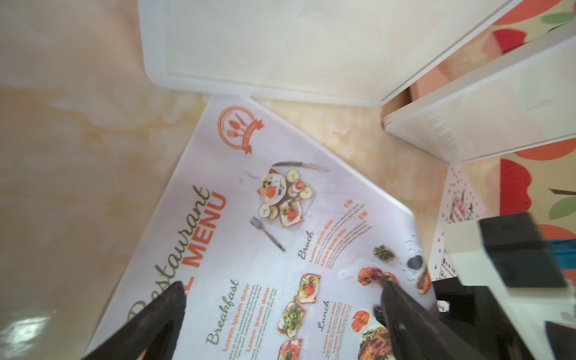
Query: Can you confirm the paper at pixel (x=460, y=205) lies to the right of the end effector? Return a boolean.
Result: True
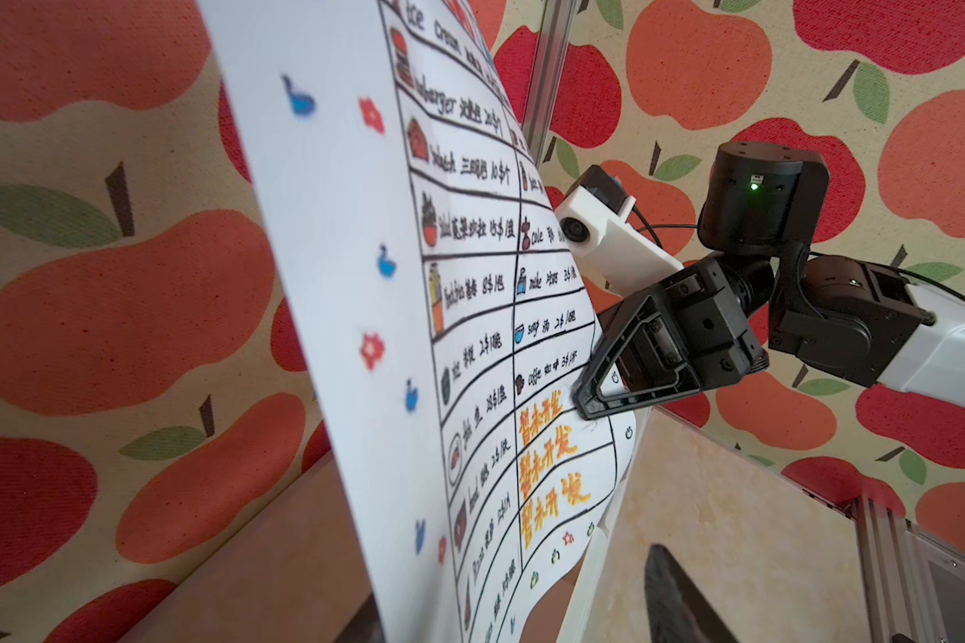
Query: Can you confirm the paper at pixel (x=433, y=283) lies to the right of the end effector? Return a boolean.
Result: False
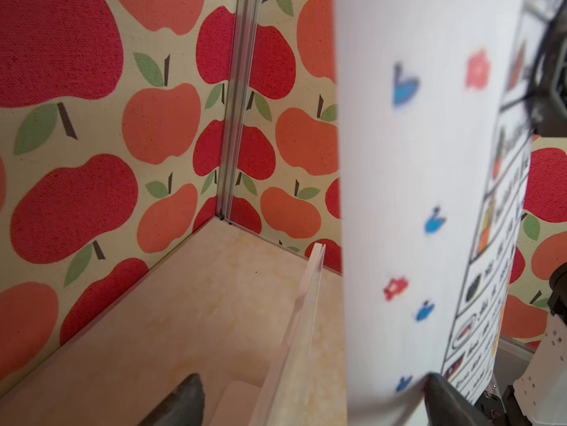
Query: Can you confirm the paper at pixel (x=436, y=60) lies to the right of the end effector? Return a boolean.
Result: True
